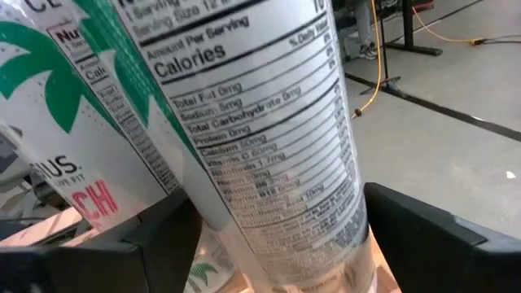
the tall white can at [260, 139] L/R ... left
